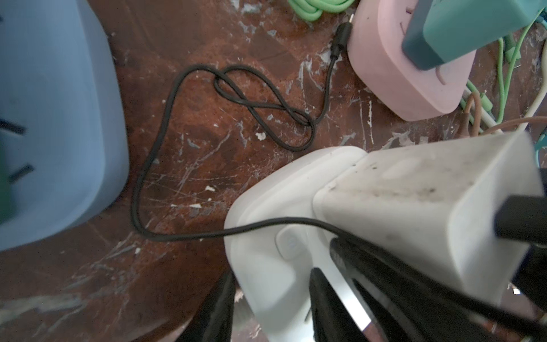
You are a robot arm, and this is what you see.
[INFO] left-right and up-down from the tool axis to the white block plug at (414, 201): Right: 0.041 m and up: 0.056 m.
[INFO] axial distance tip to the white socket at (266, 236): 0.006 m.
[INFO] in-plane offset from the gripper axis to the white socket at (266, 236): Left: 0.002 m and up: 0.021 m.
